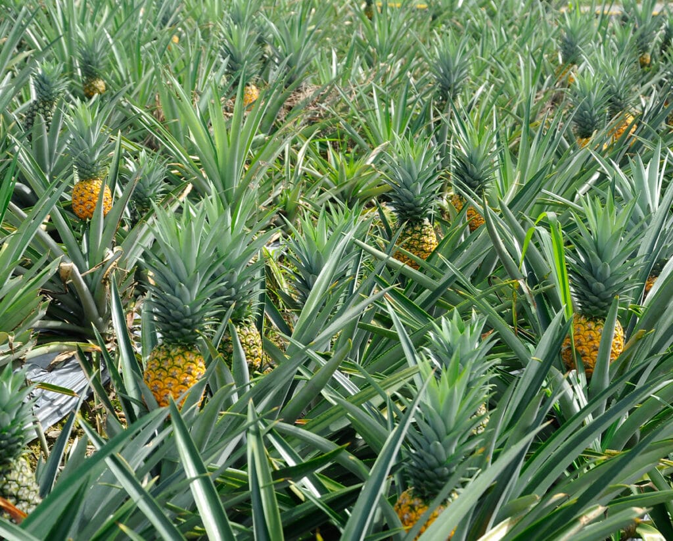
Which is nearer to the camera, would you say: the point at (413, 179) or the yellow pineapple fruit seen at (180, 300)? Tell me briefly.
Looks like the yellow pineapple fruit seen at (180, 300).
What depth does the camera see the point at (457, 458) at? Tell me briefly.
Around 1.65 meters.
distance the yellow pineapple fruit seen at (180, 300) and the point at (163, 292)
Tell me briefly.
Roughly 0.04 meters.
